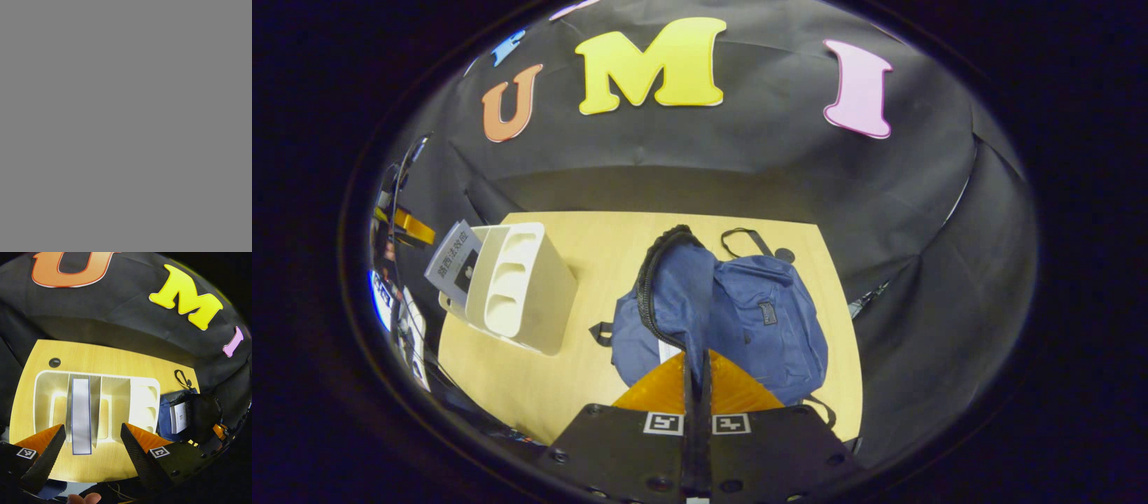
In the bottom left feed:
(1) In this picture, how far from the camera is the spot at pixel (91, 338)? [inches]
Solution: 19 inches.
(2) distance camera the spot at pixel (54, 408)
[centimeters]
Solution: 33 centimeters.
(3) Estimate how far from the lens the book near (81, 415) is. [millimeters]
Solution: 160 millimeters.
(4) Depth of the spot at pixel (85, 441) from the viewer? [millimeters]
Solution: 142 millimeters.
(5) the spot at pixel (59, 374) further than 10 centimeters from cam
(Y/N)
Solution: Y.
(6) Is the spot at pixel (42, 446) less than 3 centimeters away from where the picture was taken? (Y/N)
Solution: N.
